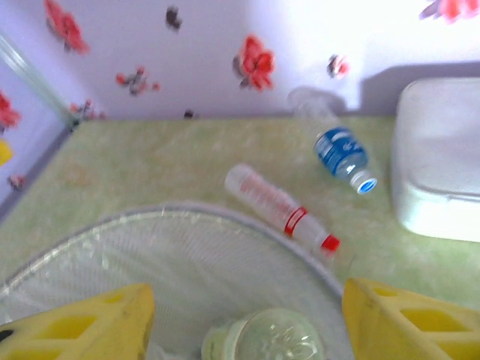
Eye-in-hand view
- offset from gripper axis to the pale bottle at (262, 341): right: 1.2 cm; down: 10.8 cm
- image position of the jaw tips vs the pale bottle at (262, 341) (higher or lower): higher
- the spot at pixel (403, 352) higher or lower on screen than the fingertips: lower
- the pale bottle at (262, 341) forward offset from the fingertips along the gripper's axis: 6.3 cm
